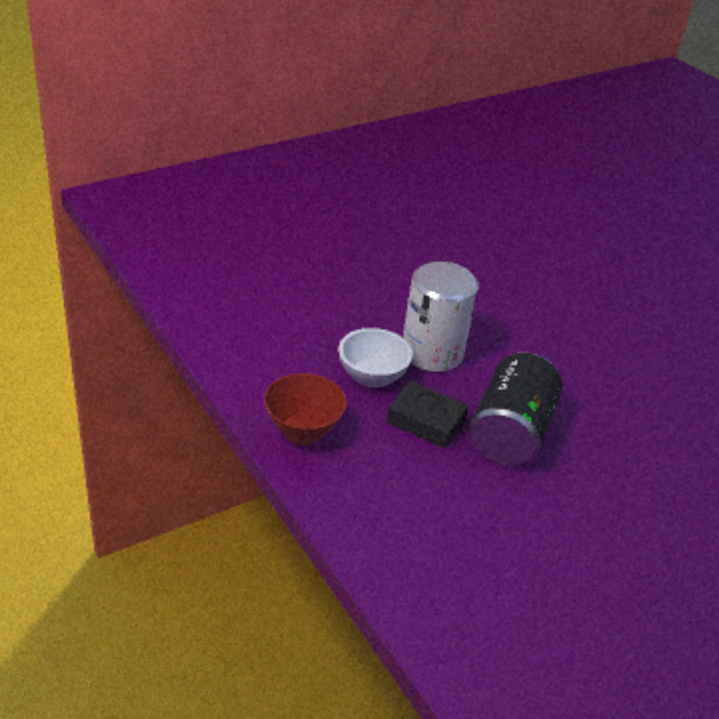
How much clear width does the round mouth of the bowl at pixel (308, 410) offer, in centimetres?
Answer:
8.3 centimetres
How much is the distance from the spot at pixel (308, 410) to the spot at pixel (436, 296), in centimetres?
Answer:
18.7 centimetres
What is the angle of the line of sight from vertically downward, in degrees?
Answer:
51 deg
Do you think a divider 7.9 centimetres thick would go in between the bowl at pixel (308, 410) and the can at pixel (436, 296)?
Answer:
Yes
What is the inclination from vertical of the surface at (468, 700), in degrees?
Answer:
90 deg
